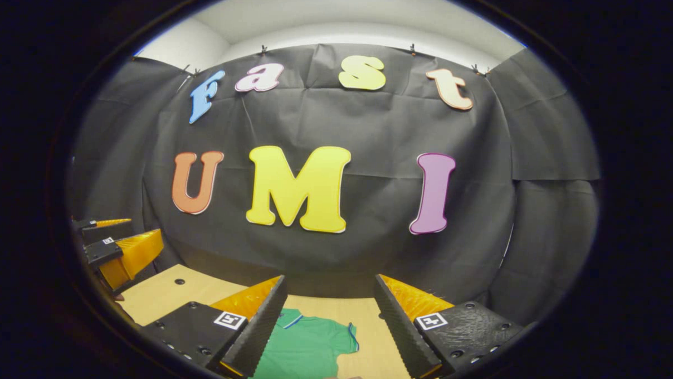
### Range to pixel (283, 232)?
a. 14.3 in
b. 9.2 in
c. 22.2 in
c

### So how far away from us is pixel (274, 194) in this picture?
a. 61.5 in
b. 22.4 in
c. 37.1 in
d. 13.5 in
b

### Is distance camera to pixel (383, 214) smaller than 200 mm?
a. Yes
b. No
b

